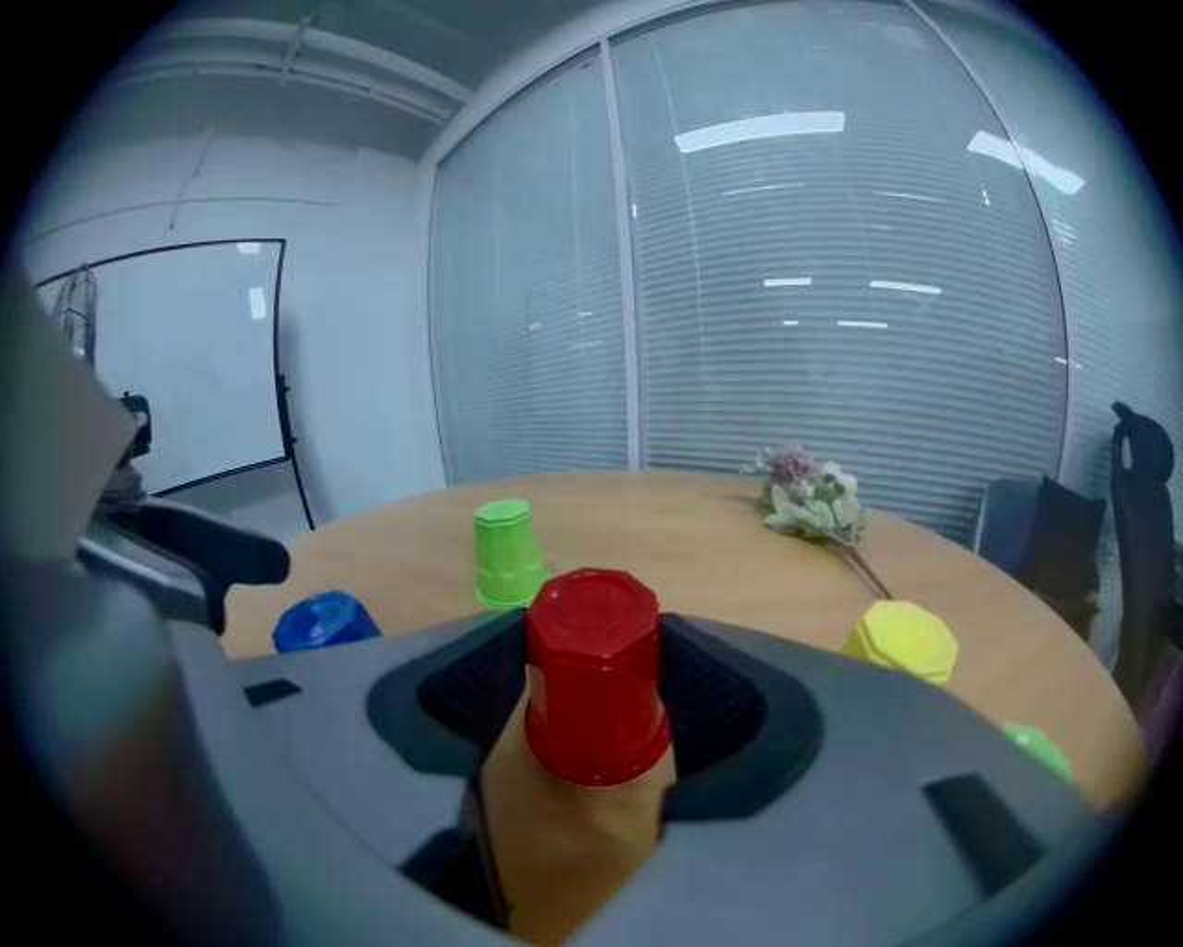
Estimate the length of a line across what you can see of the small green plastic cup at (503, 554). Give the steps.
Physical size ≈ 5.4 cm
Opposite edges: (476, 555), (541, 553)
Size in pixels = √((541 − 476)² + (555 − 553)²) = 65 px
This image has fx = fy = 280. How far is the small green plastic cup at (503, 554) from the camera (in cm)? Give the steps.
Depth = focal length × physical size ÷ size in pixels = 280 × 5.4 ÷ 65 = 23.3 cm
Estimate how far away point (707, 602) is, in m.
0.21
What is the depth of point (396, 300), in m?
1.10
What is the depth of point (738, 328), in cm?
53.8
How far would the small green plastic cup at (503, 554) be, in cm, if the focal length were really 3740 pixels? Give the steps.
Depth = focal length × physical size ÷ size in pixels = 3740 × 5.4 ÷ 65 = 310.7 cm
